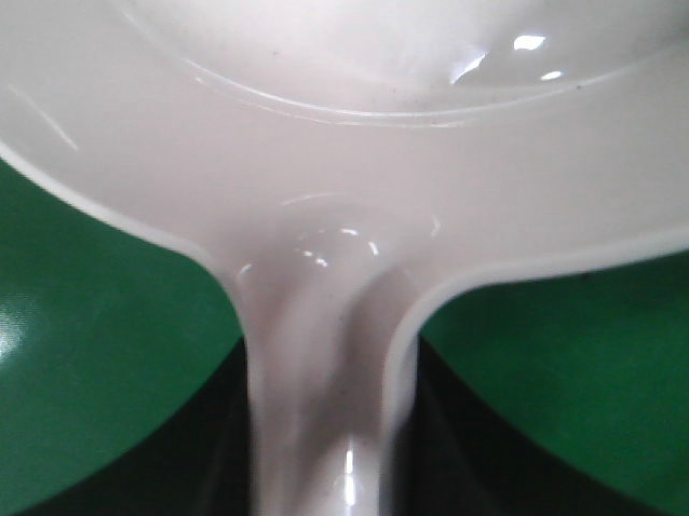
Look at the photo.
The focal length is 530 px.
> Please tell me the depth of the pan at (355, 119) as seen from the camera.
14.1 cm
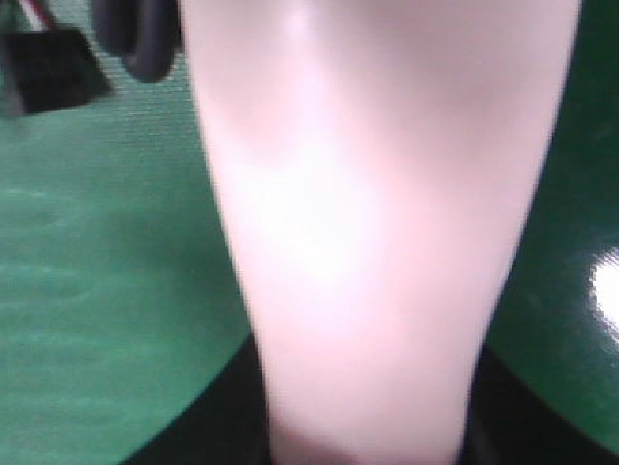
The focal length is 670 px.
> Please tell me the depth of pixel (549, 303) as seen from the camera.
16.4 cm
